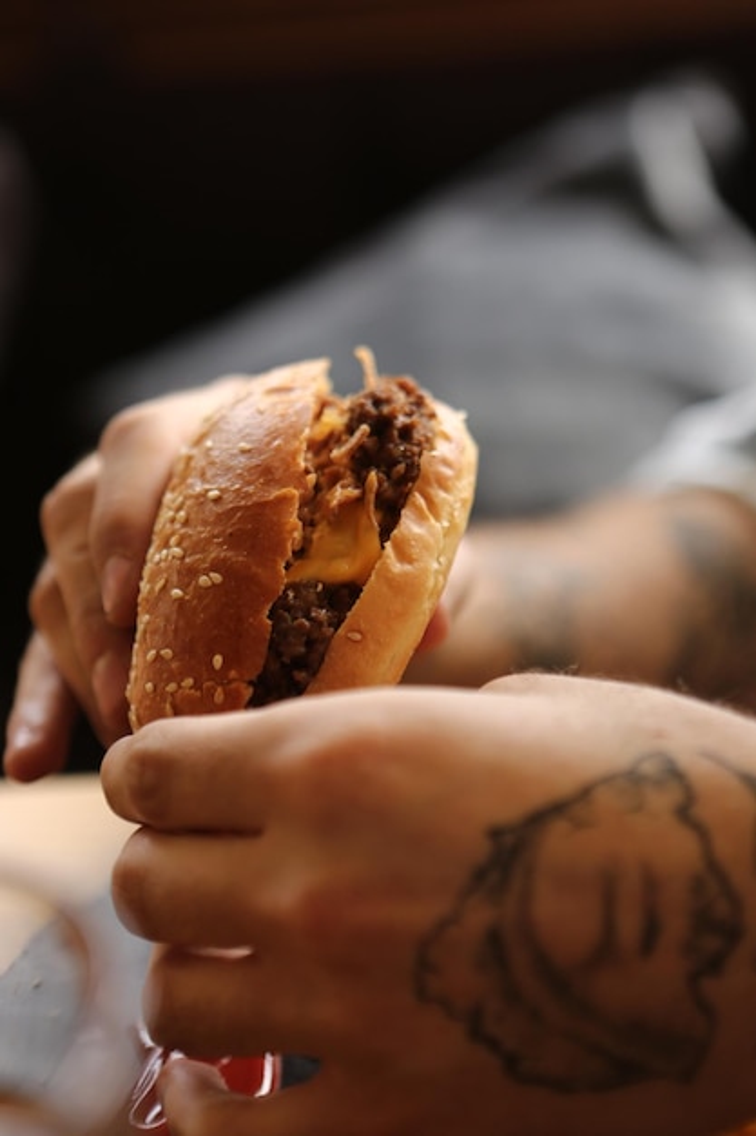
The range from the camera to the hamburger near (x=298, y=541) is 41.4 centimeters.
